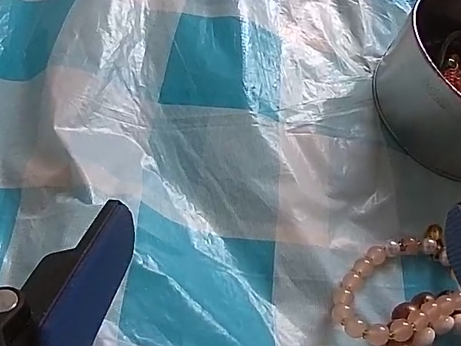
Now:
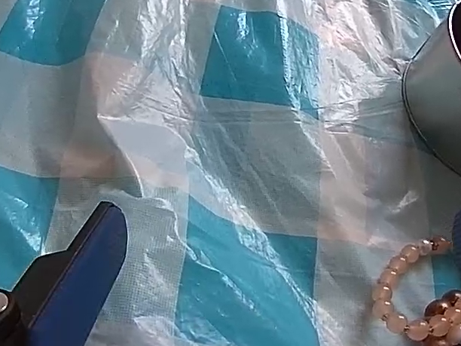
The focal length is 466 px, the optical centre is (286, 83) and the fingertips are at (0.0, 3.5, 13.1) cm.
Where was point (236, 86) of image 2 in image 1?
[195, 92]
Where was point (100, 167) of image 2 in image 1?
[57, 177]
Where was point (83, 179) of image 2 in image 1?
[43, 188]
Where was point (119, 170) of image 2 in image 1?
[73, 179]
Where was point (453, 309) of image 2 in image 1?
[418, 312]
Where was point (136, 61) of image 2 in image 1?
[95, 72]
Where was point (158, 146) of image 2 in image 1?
[114, 155]
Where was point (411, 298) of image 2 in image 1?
[378, 301]
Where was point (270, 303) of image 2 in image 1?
[222, 308]
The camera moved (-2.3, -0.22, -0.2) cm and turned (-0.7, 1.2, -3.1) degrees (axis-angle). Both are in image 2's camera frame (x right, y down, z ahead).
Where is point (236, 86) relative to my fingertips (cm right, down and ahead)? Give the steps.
In image 1: (195, 92)
Lens distortion: small
With the camera's turn undone = (195, 92) rotated by (0.7, -1.2, 3.1) degrees = (185, 81)
Disparity in x = 185 - 236 = -51 px
Pixels from centre = 185 - 286 = -101 px
Depth = (focal length × move right - pixels from centre × move ahead) / disparity = (466 × (-2.3) - (-101) × (-0.2)) / (-51) = (-1071.8 - 20.2) / (-51) = -1092 / (-51) = 21.4 cm
Right of the camera = (x - centre x) × depth / focal length = (236 - 286) × 21.4 / 466 = -2.3 cm
Down from the camera = (y - centre y) × depth / focal length = (86 - 83) × 21.4 / 466 = 0.1 cm
From the fingertips = (right, down, depth) - fingertips = (-2.3, 0.1, 21.4) - (0.0, 3.5, 13.1) = (-2.3, -3.4, 8.3) cm
Would the fingertips close on that exact spot? no
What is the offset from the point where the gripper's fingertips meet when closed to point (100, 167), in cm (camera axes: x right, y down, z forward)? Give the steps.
In image 1: (57, 177)
Lens distortion: too large to triangulate
Depth ≈ 15.5 cm
Right of the camera ≈ -6.6 cm
Down from the camera ≈ 3.0 cm
From the fingertips = (right, down, depth) - fingertips = (-6.6, 3.0, 15.5) - (0.0, 3.5, 13.1) = (-6.6, -0.5, 2.4) cm
Would the fingertips close on that exact spot? no
